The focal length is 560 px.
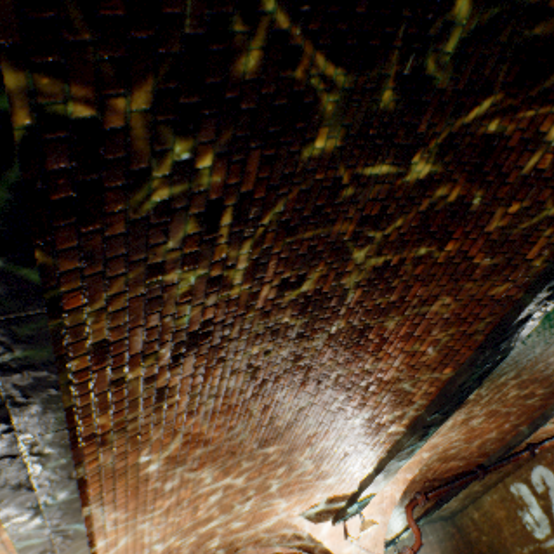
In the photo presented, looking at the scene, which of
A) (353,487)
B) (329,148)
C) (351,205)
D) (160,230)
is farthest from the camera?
(353,487)

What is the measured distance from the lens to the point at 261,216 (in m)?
3.66

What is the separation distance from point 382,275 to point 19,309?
294 cm

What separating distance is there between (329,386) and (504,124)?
3.51m

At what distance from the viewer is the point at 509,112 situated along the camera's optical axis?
3818 millimetres

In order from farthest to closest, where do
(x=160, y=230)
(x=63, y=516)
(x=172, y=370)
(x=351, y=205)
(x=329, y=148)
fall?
1. (x=63, y=516)
2. (x=172, y=370)
3. (x=351, y=205)
4. (x=329, y=148)
5. (x=160, y=230)

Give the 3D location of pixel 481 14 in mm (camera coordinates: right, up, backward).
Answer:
(1153, 1444, -3180)

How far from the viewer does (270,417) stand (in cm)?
636

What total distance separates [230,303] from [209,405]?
1.57 m

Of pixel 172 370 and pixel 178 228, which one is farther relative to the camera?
pixel 172 370

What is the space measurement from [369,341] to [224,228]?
2727 millimetres

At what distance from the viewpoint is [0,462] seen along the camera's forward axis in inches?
153

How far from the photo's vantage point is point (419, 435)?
7.93 metres

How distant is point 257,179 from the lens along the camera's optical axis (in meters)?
3.40

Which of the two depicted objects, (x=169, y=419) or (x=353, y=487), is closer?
(x=169, y=419)

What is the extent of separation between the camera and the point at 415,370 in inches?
258

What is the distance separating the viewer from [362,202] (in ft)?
13.2

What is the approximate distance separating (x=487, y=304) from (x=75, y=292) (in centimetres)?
413

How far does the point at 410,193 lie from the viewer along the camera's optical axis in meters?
4.15

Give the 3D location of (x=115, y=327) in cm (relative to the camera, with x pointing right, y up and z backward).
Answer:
(-98, -33, -364)

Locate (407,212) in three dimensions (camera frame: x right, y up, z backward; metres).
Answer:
(1.02, 0.49, -4.31)

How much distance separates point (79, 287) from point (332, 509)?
876 cm
